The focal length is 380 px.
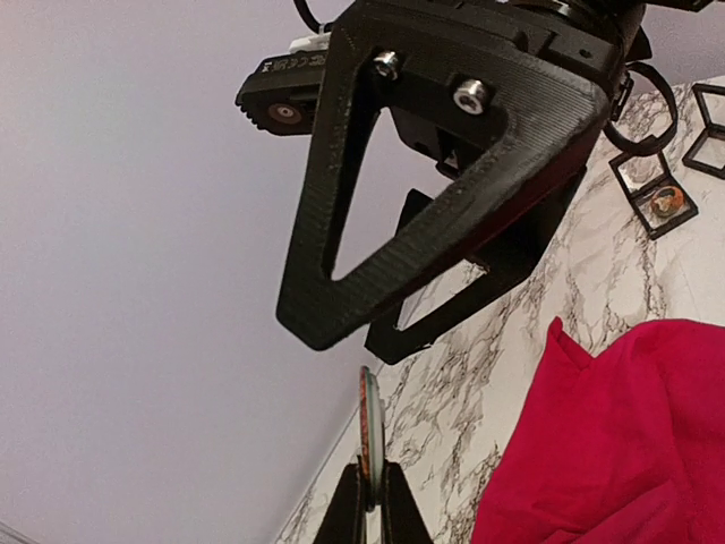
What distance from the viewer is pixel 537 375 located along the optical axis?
1.225ft

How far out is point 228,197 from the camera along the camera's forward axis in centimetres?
53.8

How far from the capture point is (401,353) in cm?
16.6

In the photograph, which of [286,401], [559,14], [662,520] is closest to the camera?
[559,14]

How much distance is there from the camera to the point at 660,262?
0.333 metres

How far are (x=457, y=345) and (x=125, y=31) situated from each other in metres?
0.713

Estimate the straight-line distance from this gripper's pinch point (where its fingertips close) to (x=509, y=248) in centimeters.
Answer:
10.7

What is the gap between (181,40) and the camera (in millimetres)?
482

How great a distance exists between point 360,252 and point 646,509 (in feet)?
1.783

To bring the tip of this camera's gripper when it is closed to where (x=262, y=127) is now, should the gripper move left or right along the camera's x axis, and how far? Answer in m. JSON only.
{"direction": "left", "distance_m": 0.053}

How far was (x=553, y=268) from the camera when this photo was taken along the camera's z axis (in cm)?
46.1

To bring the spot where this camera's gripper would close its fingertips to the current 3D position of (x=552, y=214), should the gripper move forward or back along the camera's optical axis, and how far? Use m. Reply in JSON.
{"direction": "forward", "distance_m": 0.028}

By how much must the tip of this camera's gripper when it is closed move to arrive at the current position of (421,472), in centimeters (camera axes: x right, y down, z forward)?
(6.4, 18.6, 34.0)

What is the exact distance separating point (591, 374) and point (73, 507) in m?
0.757

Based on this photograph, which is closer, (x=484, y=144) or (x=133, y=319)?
(x=484, y=144)

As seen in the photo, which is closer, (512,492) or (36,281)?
(512,492)

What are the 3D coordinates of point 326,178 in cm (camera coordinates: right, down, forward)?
(-1.0, -2.2, 8.3)

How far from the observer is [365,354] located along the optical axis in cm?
64.9

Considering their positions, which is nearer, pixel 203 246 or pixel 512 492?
pixel 512 492

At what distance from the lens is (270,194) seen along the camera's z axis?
22.36 inches

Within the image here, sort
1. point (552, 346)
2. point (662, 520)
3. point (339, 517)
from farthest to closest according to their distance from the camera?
point (552, 346) → point (662, 520) → point (339, 517)

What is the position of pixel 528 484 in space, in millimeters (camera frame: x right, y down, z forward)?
(148, 191, 302)

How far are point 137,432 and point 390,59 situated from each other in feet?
1.988

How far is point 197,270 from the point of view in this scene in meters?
0.521

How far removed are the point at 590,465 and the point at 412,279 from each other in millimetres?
322

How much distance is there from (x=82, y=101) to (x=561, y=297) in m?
0.724

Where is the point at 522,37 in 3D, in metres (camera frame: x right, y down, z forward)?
(0.037, -0.058, 0.074)
